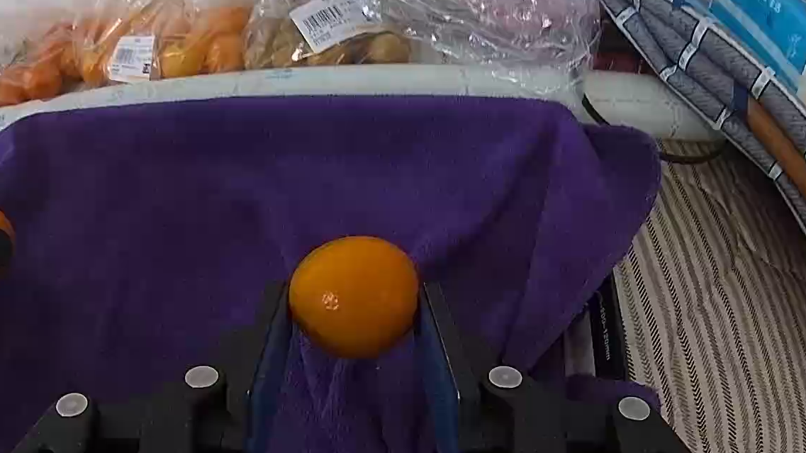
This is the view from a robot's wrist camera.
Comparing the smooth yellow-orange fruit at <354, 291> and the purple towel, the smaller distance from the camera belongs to the smooth yellow-orange fruit.
